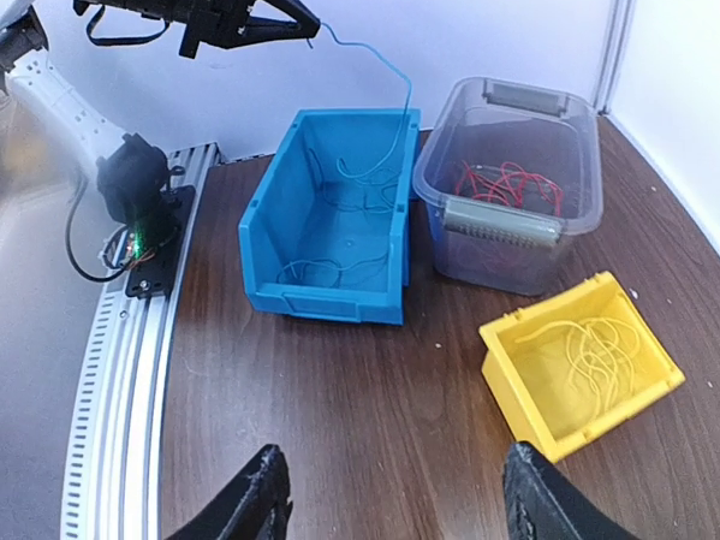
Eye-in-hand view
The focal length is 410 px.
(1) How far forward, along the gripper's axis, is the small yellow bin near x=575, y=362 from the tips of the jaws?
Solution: 22.2 cm or so.
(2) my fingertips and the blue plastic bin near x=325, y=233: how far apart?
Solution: Approximately 41.6 cm.
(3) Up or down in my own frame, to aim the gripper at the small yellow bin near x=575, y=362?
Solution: Shift down.
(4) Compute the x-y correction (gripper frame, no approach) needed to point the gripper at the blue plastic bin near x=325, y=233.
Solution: You'd move 8.3 cm to the left and 9.4 cm down.
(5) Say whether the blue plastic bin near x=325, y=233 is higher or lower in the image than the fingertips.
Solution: In the image, the blue plastic bin near x=325, y=233 appears higher than the fingertips.
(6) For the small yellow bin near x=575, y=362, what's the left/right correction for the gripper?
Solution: Best guess: 17.6 cm to the right.
